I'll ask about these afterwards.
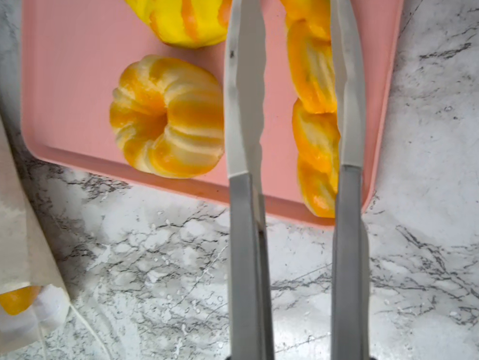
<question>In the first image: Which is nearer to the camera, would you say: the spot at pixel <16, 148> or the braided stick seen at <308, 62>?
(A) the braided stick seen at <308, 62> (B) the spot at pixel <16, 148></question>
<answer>A</answer>
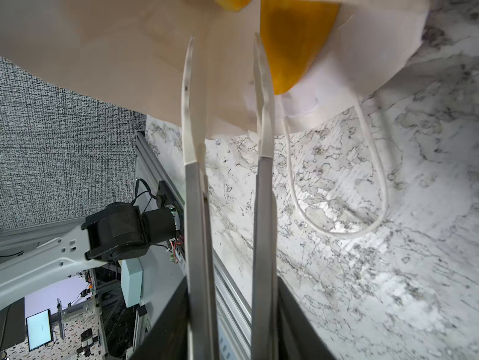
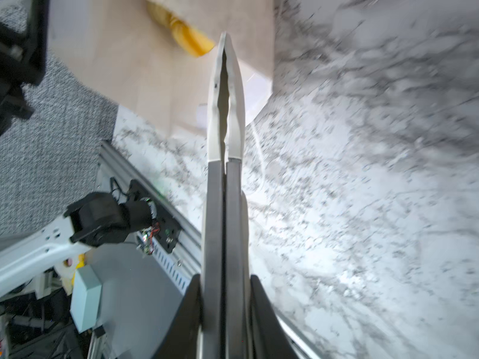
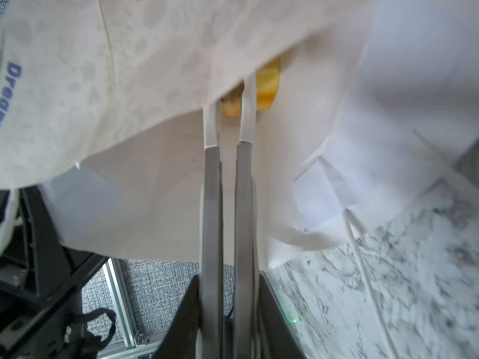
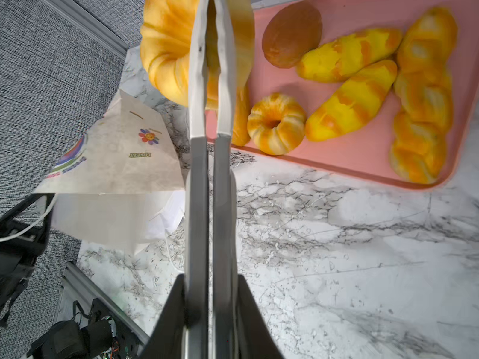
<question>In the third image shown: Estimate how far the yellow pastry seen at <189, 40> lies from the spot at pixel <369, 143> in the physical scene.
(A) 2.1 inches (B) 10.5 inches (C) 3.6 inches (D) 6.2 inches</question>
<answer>B</answer>
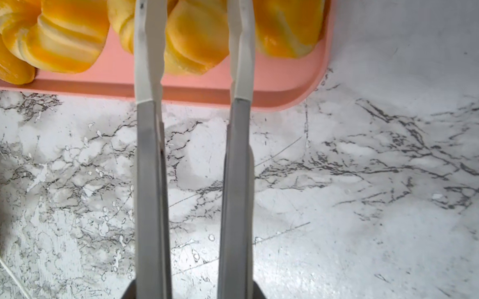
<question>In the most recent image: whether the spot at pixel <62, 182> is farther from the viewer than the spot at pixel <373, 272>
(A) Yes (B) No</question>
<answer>A</answer>
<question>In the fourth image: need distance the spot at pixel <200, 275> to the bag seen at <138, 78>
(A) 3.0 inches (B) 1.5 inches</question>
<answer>A</answer>
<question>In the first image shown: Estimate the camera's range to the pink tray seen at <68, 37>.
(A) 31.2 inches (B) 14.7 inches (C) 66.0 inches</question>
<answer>B</answer>
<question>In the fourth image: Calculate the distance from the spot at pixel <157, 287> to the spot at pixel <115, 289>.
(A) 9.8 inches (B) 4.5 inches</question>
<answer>B</answer>
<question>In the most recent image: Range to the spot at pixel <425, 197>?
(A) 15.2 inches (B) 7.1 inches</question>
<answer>B</answer>
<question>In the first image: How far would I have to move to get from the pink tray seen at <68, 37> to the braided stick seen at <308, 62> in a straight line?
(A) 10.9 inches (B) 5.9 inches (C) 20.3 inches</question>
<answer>A</answer>
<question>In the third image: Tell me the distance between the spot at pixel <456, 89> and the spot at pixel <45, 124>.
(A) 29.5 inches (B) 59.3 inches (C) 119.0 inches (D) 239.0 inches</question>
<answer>A</answer>
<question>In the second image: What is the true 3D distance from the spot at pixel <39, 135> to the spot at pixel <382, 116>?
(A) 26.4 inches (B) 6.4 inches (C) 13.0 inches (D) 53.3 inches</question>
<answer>A</answer>
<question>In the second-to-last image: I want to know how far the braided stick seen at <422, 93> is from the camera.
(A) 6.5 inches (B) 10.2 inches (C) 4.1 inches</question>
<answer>B</answer>
